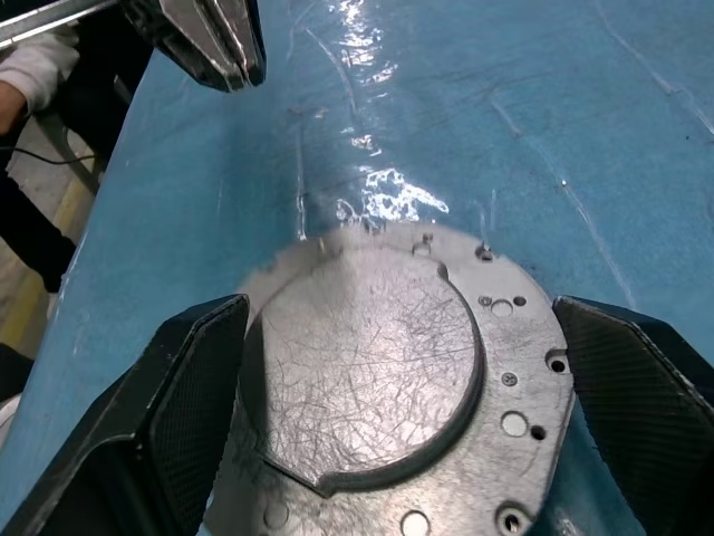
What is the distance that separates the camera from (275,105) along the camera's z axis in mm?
265

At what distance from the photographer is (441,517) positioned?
0.262 feet

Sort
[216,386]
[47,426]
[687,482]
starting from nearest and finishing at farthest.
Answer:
[687,482] < [216,386] < [47,426]

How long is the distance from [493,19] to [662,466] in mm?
281

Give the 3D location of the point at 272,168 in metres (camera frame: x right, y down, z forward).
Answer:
(-0.039, -0.052, 0.228)

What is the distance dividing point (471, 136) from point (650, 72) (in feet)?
0.295

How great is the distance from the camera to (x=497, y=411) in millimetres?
91

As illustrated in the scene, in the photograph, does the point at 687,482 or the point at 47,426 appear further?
the point at 47,426

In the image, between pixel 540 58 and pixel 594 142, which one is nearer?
pixel 594 142

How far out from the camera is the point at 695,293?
0.135 metres

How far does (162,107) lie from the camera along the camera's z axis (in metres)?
0.306

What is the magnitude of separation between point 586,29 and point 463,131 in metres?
0.104

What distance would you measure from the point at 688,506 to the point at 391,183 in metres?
0.159

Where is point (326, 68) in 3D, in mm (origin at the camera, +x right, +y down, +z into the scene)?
(-15, -129, 283)

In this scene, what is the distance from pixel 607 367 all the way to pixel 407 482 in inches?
1.64

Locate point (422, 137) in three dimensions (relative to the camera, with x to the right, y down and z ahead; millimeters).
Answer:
(36, -64, 216)

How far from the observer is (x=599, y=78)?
21.1 centimetres

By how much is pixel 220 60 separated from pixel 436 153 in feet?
0.447

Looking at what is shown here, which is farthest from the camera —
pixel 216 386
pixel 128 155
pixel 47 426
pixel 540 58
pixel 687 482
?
pixel 128 155

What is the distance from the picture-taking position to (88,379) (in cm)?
17.3

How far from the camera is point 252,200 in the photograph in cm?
21.5

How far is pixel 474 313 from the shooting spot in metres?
0.099

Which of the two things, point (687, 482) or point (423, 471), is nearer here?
point (687, 482)
